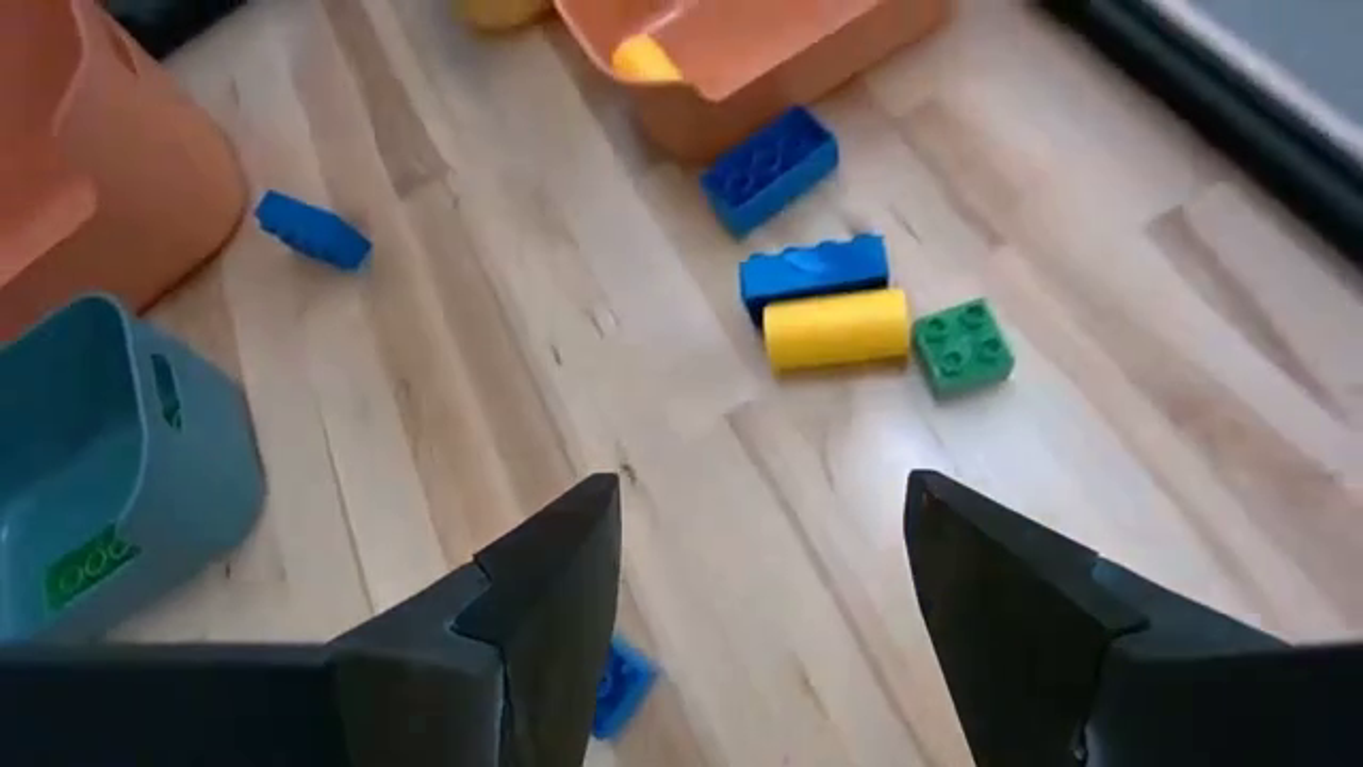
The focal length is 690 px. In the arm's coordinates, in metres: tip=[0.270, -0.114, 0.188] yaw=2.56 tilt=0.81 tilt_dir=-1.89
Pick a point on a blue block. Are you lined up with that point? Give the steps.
Blue block: at (782, 160)
Where the gripper would land, going straight down: (842, 620)
Error right in the picture ≈ -0.009 m
Error up in the picture ≈ 0.216 m
Picture right, in the arm's axes = (cos(yaw), sin(yaw)) = (cos(2.56), sin(2.56)) = (-0.836, 0.549)
Picture up, in the arm's axes = (-sin(yaw), cos(yaw)) = (-0.549, -0.836)
Move = error right * picture right + error up * picture up = -0.009 * (-0.836, 0.549) + 0.216 * (-0.549, -0.836) = (-0.111, -0.186) m
Goal = tip + move = (0.270, -0.114) + (-0.111, -0.186) = (0.159, -0.300) m
Length of the move = sqrt((-0.111)^2 + (-0.186)^2) = 0.217 m
Lined up (within 0.02 m)? 0.217 >= 0.02, so no
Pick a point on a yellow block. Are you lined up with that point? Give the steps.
Yellow block: at (844, 329)
Where the gripper would land, going straight down: (842, 620)
Error right in the picture ≈ 0.012 m
Error up in the picture ≈ 0.114 m
Picture right, in the arm's axes = (cos(yaw), sin(yaw)) = (cos(2.56), sin(2.56)) = (-0.836, 0.549)
Picture up, in the arm's axes = (-sin(yaw), cos(yaw)) = (-0.549, -0.836)
Move = error right * picture right + error up * picture up = 0.012 * (-0.836, 0.549) + 0.114 * (-0.549, -0.836) = (-0.073, -0.089) m
Goal = tip + move = (0.270, -0.114) + (-0.073, -0.089) = (0.197, -0.203) m
Length of the move = sqrt((-0.073)^2 + (-0.089)^2) = 0.115 m
Lined up (within 0.02 m)? 0.115 >= 0.02, so no
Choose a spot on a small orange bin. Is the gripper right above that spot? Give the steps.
Small orange bin: at (120, 171)
Where the gripper would land, going straight down: (842, 620)
Error right in the picture ≈ -0.369 m
Error up in the picture ≈ 0.239 m
Picture right, in the arm's axes = (cos(yaw), sin(yaw)) = (cos(2.56), sin(2.56)) = (-0.836, 0.549)
Picture up, in the arm's axes = (-sin(yaw), cos(yaw)) = (-0.549, -0.836)
Move = error right * picture right + error up * picture up = -0.369 * (-0.836, 0.549) + 0.239 * (-0.549, -0.836) = (0.177, -0.402) m
Goal = tip + move = (0.270, -0.114) + (0.177, -0.402) = (0.447, -0.516) m
Length of the move = sqrt(0.177^2 + (-0.402)^2) = 0.439 m
Lined up (within 0.02 m)? 0.439 >= 0.02, so no
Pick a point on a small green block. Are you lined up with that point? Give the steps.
Small green block: at (963, 350)
Where the gripper would land, going straight down: (842, 620)
Error right in the picture ≈ 0.059 m
Error up in the picture ≈ 0.102 m
Picture right, in the arm's axes = (cos(yaw), sin(yaw)) = (cos(2.56), sin(2.56)) = (-0.836, 0.549)
Picture up, in the arm's axes = (-sin(yaw), cos(yaw)) = (-0.549, -0.836)
Move = error right * picture right + error up * picture up = 0.059 * (-0.836, 0.549) + 0.102 * (-0.549, -0.836) = (-0.105, -0.053) m
Goal = tip + move = (0.270, -0.114) + (-0.105, -0.053) = (0.165, -0.167) m
Length of the move = sqrt((-0.105)^2 + (-0.053)^2) = 0.118 m
Lined up (within 0.02 m)? 0.118 >= 0.02, so no
